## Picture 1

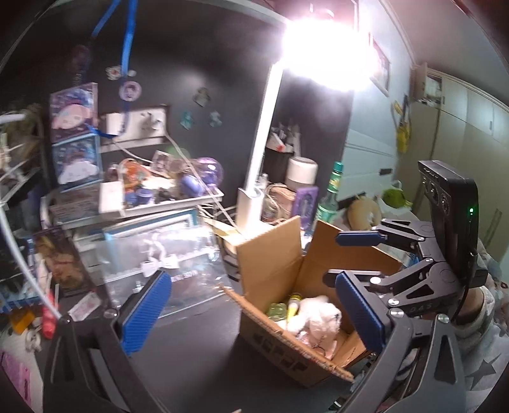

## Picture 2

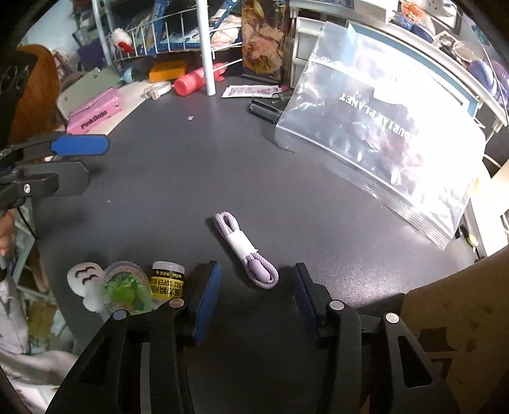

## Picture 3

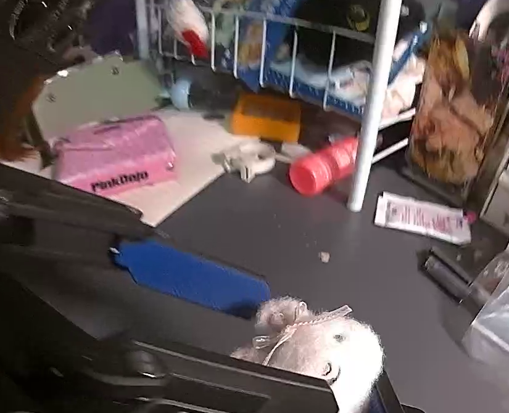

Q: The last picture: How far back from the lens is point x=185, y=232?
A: The range from the camera to point x=185, y=232 is 29.7 centimetres.
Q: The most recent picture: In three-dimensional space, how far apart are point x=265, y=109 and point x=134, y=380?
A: Straight-line distance, point x=265, y=109 to point x=134, y=380: 37.0 centimetres.
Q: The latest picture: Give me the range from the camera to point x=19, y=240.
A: The camera sees point x=19, y=240 at a depth of 11.0 centimetres.
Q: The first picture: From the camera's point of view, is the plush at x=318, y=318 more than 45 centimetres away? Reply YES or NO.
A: NO
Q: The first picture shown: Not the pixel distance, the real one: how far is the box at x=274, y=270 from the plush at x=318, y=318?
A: The 3D distance between the box at x=274, y=270 and the plush at x=318, y=318 comes to 10.3 centimetres.
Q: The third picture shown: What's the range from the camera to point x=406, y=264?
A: Point x=406, y=264 sits 26.7 centimetres from the camera.
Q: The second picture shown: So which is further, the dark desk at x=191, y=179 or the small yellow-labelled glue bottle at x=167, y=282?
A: Comparing how far the dark desk at x=191, y=179 and the small yellow-labelled glue bottle at x=167, y=282 are from the camera, the farther is the dark desk.
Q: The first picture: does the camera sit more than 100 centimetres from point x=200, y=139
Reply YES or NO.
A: NO
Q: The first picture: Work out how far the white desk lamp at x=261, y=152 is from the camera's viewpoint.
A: The depth of the white desk lamp at x=261, y=152 is 43.1 centimetres.
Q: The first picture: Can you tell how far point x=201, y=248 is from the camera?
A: In camera coordinates, point x=201, y=248 has a depth of 35.4 centimetres.
